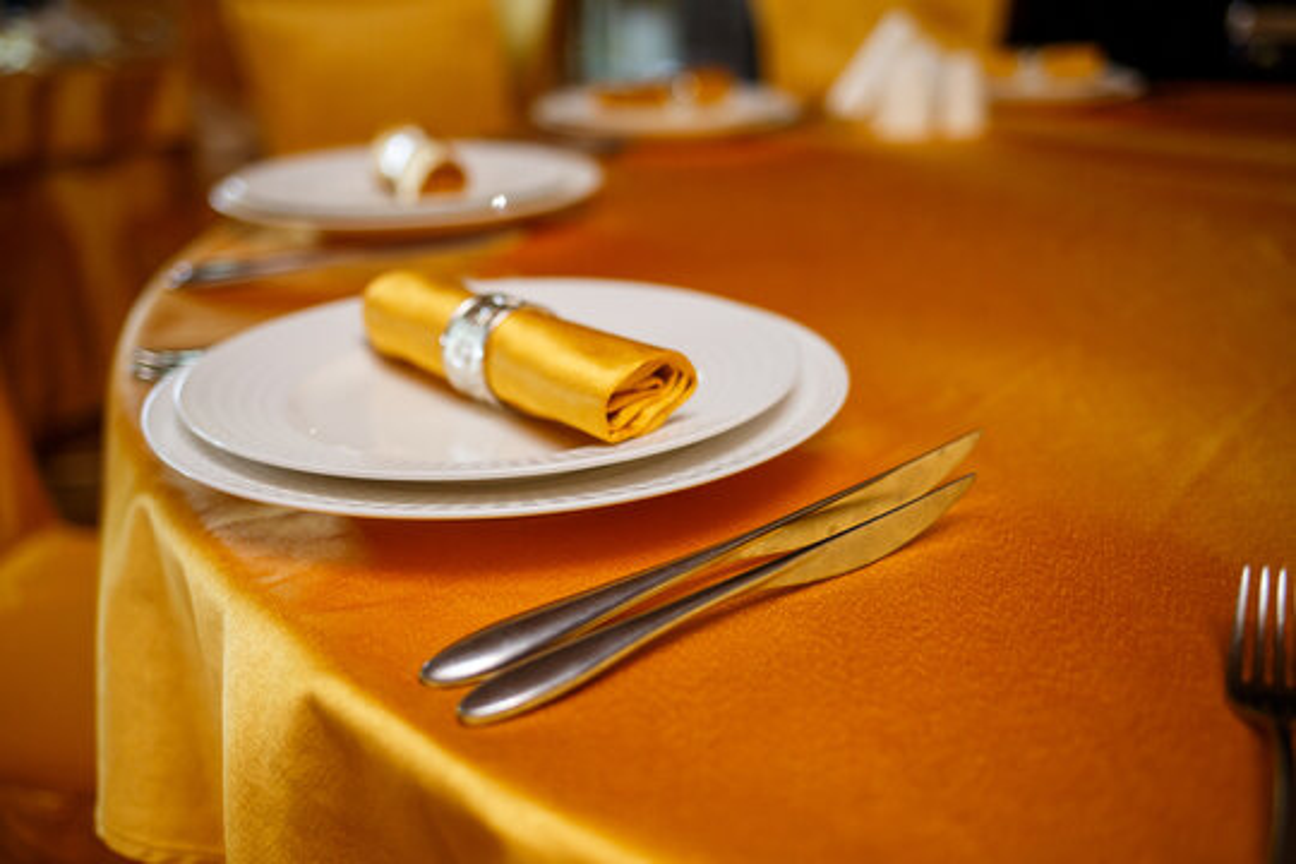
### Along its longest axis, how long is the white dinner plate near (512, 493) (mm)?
~247 mm

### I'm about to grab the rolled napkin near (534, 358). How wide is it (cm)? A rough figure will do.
~4 cm

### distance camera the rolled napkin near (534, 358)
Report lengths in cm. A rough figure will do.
~67 cm

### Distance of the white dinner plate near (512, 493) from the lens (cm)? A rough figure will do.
~61 cm

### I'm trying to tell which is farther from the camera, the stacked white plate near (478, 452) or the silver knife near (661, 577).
the stacked white plate

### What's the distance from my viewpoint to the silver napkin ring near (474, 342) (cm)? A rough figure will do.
~70 cm

